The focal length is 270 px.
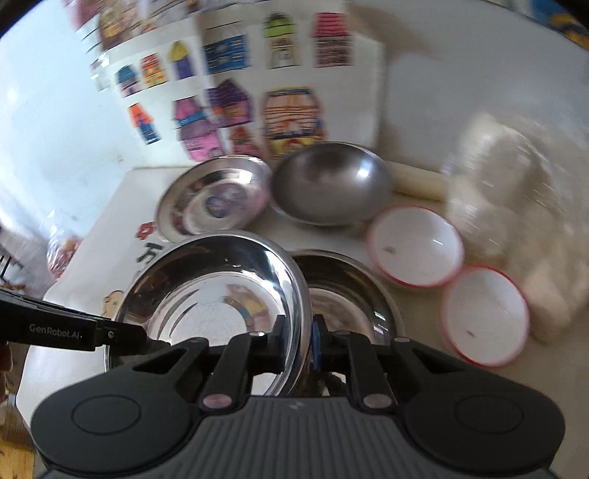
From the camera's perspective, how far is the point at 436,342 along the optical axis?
0.21m

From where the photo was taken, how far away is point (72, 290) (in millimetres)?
305

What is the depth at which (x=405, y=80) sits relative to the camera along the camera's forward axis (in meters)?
0.21

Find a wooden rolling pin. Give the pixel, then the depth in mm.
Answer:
(416, 181), 283 mm

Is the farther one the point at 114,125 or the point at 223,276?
the point at 114,125

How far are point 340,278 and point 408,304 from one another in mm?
71

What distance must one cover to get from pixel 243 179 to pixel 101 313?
0.26 meters

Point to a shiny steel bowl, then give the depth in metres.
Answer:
[206,295], 0.188 metres

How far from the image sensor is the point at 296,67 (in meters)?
0.23

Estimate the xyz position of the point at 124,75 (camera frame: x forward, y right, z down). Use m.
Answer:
(0.261, -0.244, -0.260)

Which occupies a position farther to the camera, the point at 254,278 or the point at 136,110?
the point at 136,110

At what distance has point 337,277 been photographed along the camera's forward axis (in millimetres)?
233

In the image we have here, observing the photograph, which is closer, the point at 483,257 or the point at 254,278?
the point at 254,278

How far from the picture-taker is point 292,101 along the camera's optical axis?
0.27 metres

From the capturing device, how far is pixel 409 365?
0.229 feet

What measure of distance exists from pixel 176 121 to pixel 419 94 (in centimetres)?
31.8

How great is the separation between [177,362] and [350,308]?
173mm

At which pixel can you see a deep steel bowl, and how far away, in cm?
(331, 184), 28.4 cm

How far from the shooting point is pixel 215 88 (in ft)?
0.89

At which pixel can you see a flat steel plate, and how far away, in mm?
(214,199), 347 mm

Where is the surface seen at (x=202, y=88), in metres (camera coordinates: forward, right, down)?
(0.275, -0.118, -0.212)
